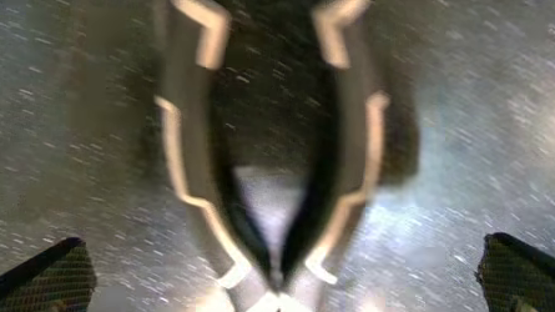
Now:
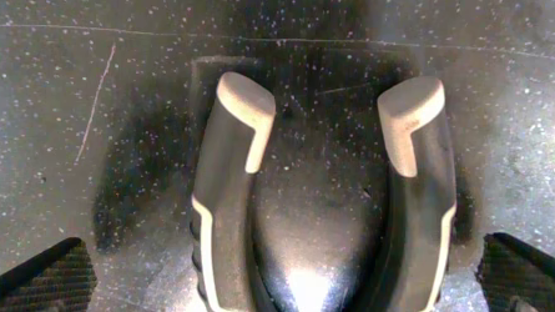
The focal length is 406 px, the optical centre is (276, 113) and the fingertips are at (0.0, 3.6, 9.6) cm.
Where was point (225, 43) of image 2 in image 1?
out of view
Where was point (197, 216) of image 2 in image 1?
[163, 111]
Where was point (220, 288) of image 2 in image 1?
[188, 178]
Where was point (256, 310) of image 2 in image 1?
[223, 201]
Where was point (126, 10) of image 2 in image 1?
out of view
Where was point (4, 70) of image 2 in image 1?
out of view
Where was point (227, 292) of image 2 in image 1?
[196, 183]
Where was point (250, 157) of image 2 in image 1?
[200, 51]
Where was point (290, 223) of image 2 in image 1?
[249, 131]
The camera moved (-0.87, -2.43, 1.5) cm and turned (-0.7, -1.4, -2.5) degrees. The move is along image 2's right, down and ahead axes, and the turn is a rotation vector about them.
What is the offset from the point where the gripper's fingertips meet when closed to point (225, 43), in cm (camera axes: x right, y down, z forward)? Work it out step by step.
Match in image 1: out of view, so can't triangulate
Estimated depth ~ 8.6 cm
Right of the camera = (x - centre x) * depth / focal length = (225 - 276) * 8.6 / 406 = -1.1 cm
Down from the camera = (y - centre y) * depth / focal length = (43 - 113) * 8.6 / 406 = -1.5 cm
From the fingertips = (right, down, depth) - fingertips = (-1.1, -1.5, 8.6) - (0.0, 3.6, 9.6) = (-1.1, -5.1, -1.0) cm
Between the fingers? no
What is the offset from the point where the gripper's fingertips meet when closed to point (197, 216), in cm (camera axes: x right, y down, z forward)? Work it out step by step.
Match in image 1: (163, 111)
Lens distortion: small
Without the rotation = (163, 111) rotated by (0.7, 1.4, 2.5) degrees = (174, 101)
Disparity in y = 101 - 216 = -115 px
Pixels from centre = 101 - 113 = -12 px
Depth = (focal length * move down - pixels from centre * move ahead) / disparity = (406 * (-2.43) - (-12) * 1.5) / (-115) = (-986.58 - (-18)) / (-115) = -968.58 / (-115) = 8.4 cm
Right of the camera = (x - centre x) * depth / focal length = (197 - 276) * 8.4 / 406 = -1.6 cm
Down from the camera = (y - centre y) * depth / focal length = (216 - 113) * 8.4 / 406 = 2.1 cm
From the fingertips = (right, down, depth) - fingertips = (-1.6, 2.1, 8.4) - (0.0, 3.6, 9.6) = (-1.6, -1.5, -1.2) cm
Between the fingers? no
